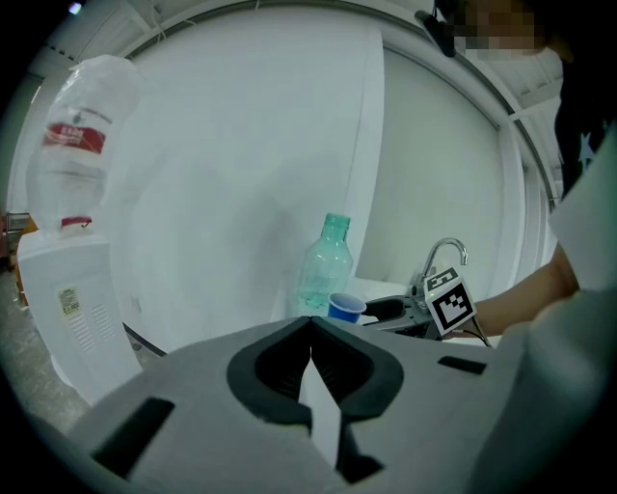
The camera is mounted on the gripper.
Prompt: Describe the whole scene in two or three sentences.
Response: A wide fisheye view looks past a gripper with dark, pointed jaws toward a teal transparent bottle and a small blue cup near a pale wall. On the left stands a white water dispenser with a large clear bottle on top. On the right, a person whose face is pixelated reaches toward a dark device carrying a black-and-white marker cube, near a curved metal faucet.

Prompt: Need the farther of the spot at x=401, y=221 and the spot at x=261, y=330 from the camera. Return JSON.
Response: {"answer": "spot at x=401, y=221"}

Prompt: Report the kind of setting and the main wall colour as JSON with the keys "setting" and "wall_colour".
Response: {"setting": "indoor room", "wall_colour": "white"}

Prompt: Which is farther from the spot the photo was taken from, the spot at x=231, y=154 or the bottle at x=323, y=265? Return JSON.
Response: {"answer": "spot at x=231, y=154"}

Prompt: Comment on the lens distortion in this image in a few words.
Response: Strong fisheye curvature with dark corners

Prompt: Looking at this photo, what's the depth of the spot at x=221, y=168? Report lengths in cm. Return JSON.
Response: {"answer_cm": 44.1}

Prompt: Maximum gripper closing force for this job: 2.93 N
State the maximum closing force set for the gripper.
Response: 2.93 N

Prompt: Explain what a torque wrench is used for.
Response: A torque wrench is used to tighten bolts or nuts to a specific torque.

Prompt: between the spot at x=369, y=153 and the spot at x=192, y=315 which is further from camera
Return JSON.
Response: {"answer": "spot at x=192, y=315"}

